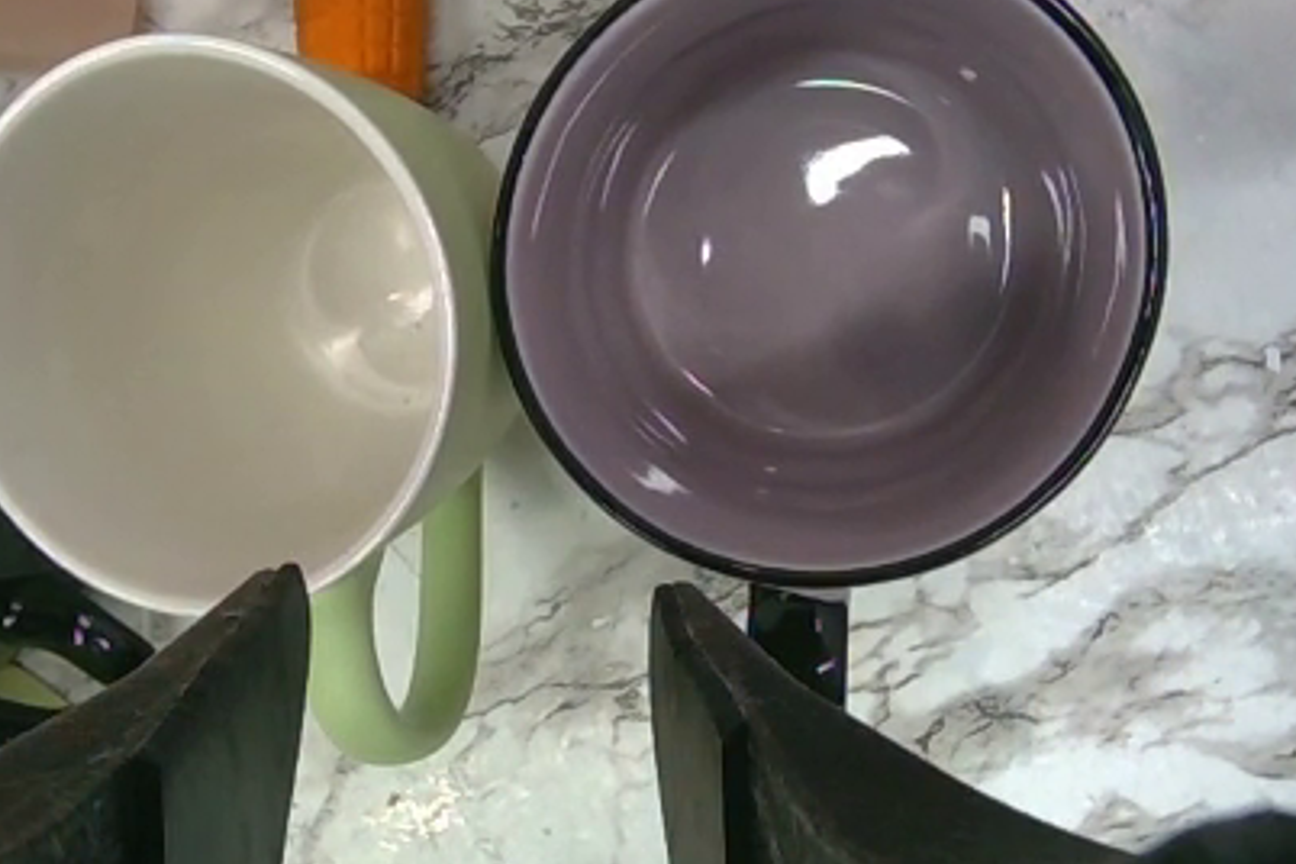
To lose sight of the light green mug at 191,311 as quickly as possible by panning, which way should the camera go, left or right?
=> Right
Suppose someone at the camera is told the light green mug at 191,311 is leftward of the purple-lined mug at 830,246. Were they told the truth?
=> Yes
